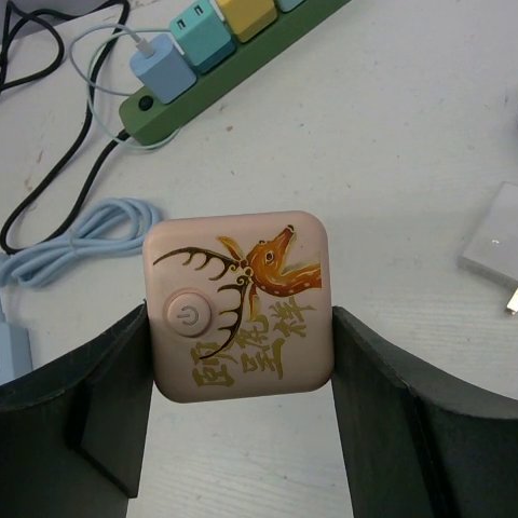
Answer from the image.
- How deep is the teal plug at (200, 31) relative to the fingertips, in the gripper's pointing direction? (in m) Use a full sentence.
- The along-axis distance from the fingertips to the teal plug at (200, 31) works out to 0.291 m.
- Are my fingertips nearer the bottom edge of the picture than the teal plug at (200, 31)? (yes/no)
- Yes.
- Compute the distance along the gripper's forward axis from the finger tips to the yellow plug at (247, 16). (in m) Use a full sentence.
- Along the gripper's pointing direction, the yellow plug at (247, 16) lies ahead of the fingertips by 0.306 m.
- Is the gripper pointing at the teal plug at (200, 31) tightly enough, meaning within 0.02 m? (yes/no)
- No
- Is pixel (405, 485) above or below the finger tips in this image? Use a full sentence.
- Pixel (405, 485) appears below the finger tips in the image.
